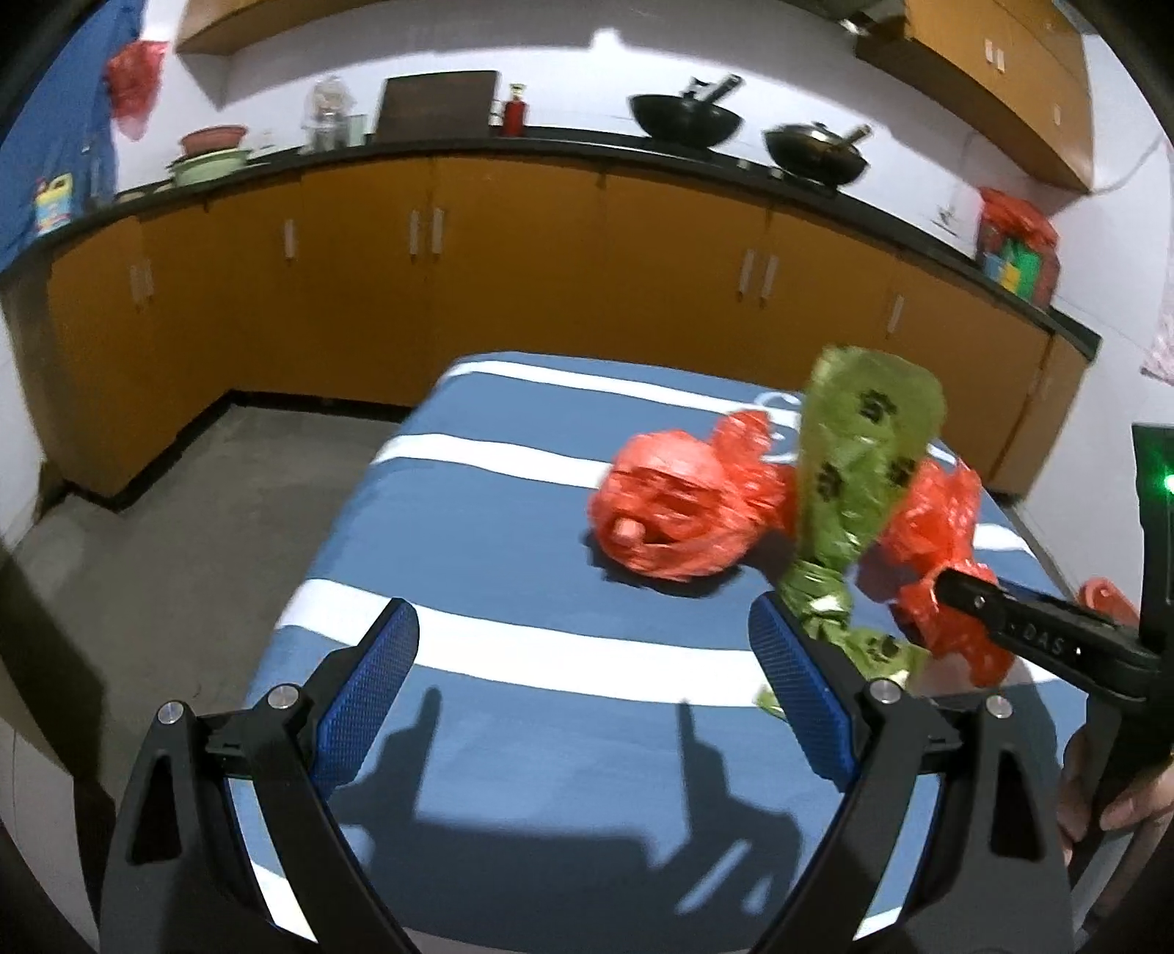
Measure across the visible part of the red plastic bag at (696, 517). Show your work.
Physical span ≈ 6.6 cm
Endpoints: (676, 430), (710, 574)
Span in pixels = √((710 − 676)² + (574 − 430)²) = 148 px
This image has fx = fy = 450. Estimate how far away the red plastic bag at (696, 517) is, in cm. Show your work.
Depth = focal length × physical span ÷ span in pixels = 450 × 6.6 ÷ 148 = 20.1 cm
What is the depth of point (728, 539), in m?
0.190
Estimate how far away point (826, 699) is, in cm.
6.8
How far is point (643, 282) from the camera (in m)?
0.946
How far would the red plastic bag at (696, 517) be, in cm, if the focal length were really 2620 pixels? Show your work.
Depth = focal length × physical span ÷ span in pixels = 2620 × 6.6 ÷ 148 = 116.8 cm
